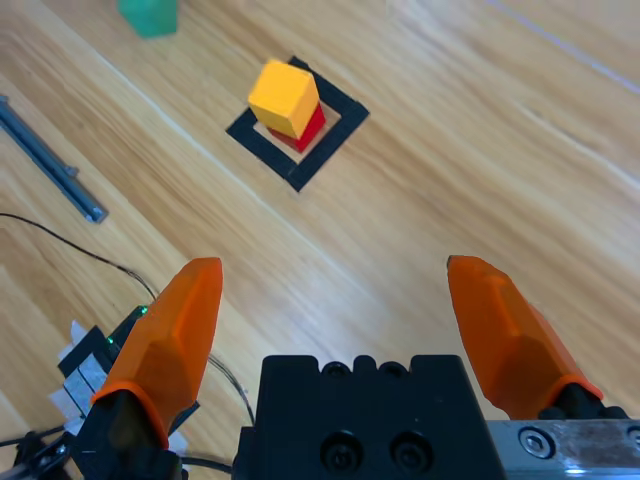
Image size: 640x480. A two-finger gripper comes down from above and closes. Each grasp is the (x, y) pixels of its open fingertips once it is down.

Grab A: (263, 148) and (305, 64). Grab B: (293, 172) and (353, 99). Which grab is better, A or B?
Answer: A

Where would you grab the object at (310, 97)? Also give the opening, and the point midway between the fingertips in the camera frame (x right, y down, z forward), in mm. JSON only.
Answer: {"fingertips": [[266, 142], [319, 76]], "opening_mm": 72, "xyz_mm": [-23, -118, 332]}

